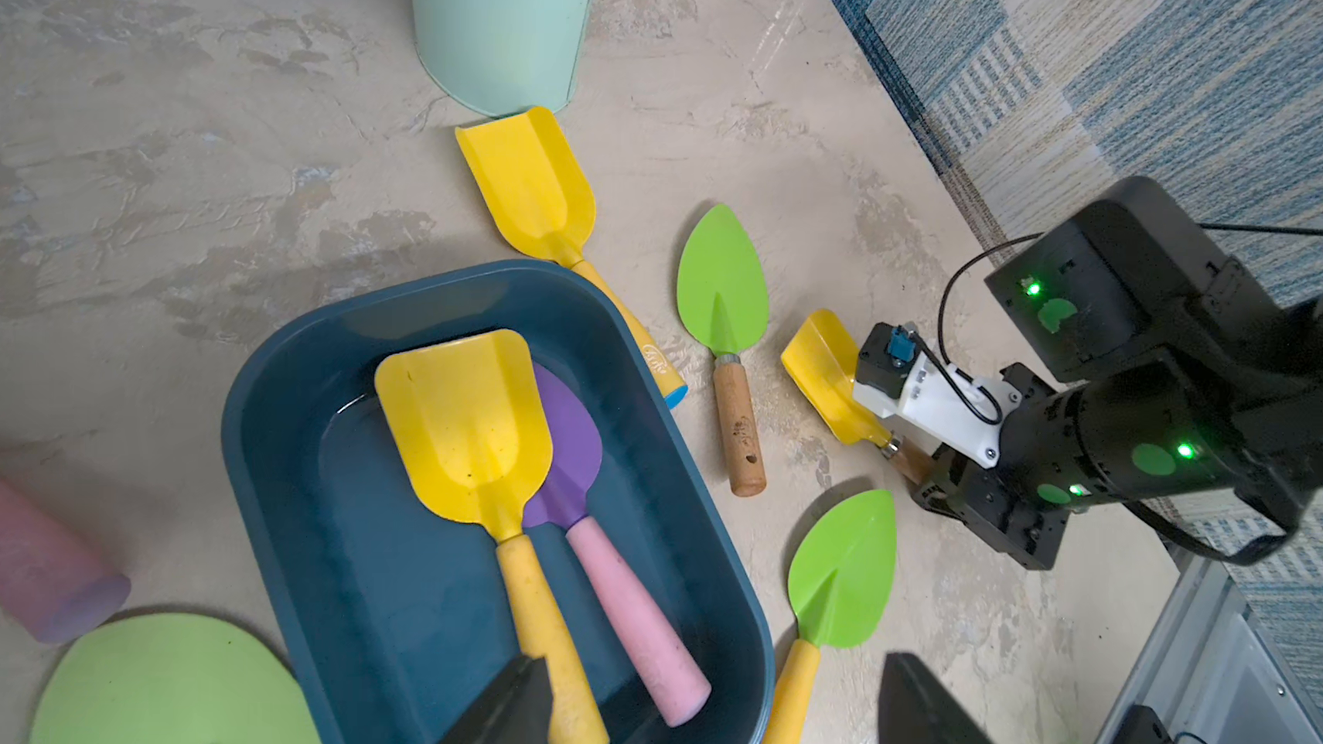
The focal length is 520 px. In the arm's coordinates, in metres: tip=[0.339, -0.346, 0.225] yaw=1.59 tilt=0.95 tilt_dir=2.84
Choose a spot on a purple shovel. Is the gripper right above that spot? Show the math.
Purple shovel: at (673, 677)
Where the gripper would land: (564, 647)
Error right in the picture: about 0.048 m
Error up in the picture: about -0.012 m
Picture right, in the arm's axes = (cos(yaw), sin(yaw)) = (cos(1.59), sin(1.59)) = (-0.019, 1.000)
Picture up, in the arm's axes = (-sin(yaw), cos(yaw)) = (-1.000, -0.019)
Move = error right * picture right + error up * picture up = 0.048 * (-0.019, 1.000) + (-0.012) * (-1.000, -0.019) = (0.011, 0.048) m
Goal = tip + move = (0.339, -0.346) + (0.011, 0.048) = (0.350, -0.298) m
Length of the move = sqrt(0.011^2 + 0.048^2) = 0.049 m
Lined up (within 0.02 m)? 0.049 >= 0.02, so no
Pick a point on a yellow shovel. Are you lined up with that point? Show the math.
Yellow shovel: at (461, 403)
Where the gripper would land: (564, 647)
Error right in the picture: about -0.063 m
Error up in the picture: about 0.105 m
Picture right, in the arm's axes = (cos(yaw), sin(yaw)) = (cos(1.59), sin(1.59)) = (-0.019, 1.000)
Picture up, in the arm's axes = (-sin(yaw), cos(yaw)) = (-1.000, -0.019)
Move = error right * picture right + error up * picture up = -0.063 * (-0.019, 1.000) + 0.105 * (-1.000, -0.019) = (-0.104, -0.065) m
Goal = tip + move = (0.339, -0.346) + (-0.104, -0.065) = (0.235, -0.411) m
Length of the move = sqrt((-0.104)^2 + (-0.065)^2) = 0.123 m
Lined up (within 0.02 m)? 0.123 >= 0.02, so no
